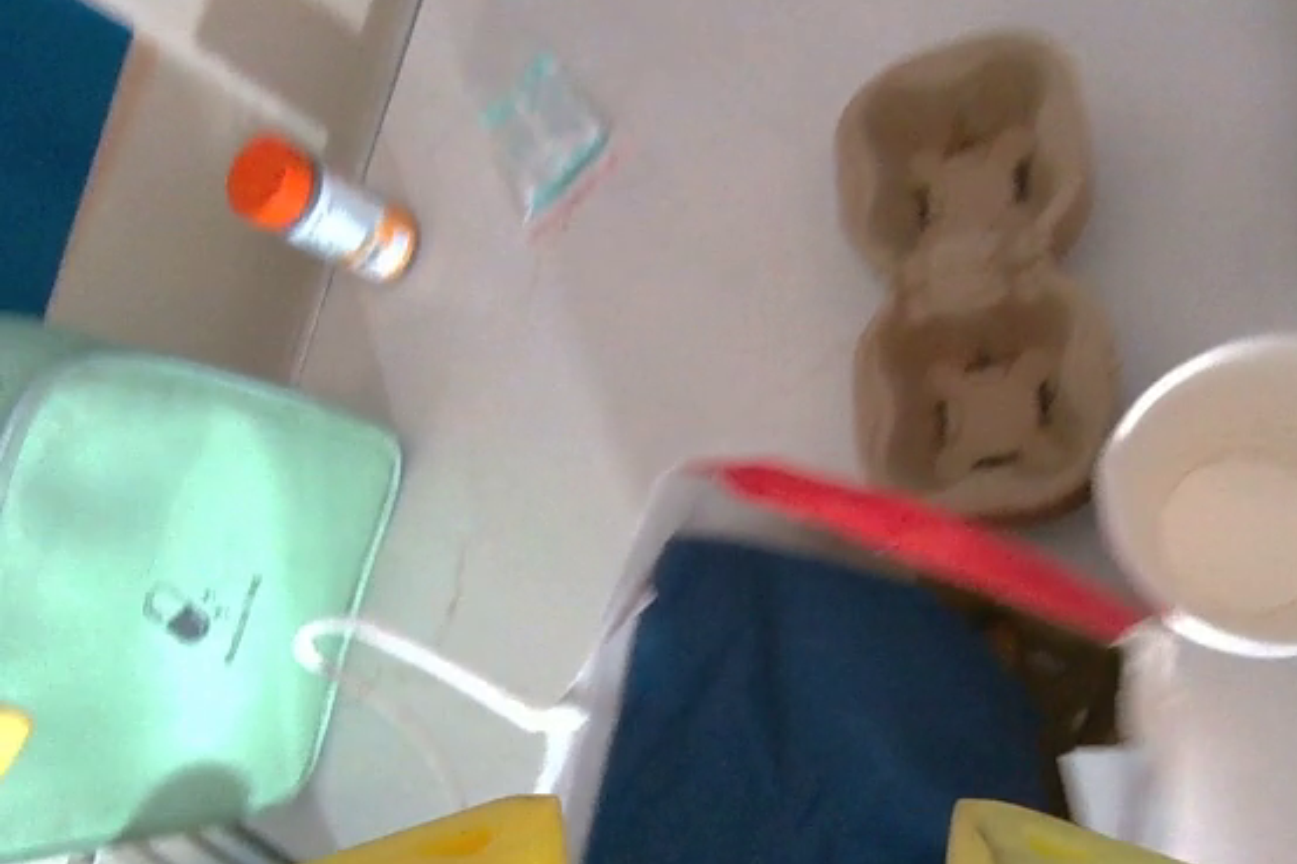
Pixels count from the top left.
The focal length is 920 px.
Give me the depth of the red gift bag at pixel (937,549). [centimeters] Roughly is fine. Close to 19 centimeters.
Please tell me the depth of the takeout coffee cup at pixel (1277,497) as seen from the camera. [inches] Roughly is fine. I'd say 13 inches.
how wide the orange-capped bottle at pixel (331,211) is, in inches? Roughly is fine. 2 inches wide.
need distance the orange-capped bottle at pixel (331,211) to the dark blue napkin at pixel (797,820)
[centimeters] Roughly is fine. About 48 centimeters apart.
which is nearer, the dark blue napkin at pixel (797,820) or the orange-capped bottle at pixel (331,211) The dark blue napkin is closest.
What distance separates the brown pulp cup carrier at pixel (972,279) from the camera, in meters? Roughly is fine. About 0.39 meters from the camera.
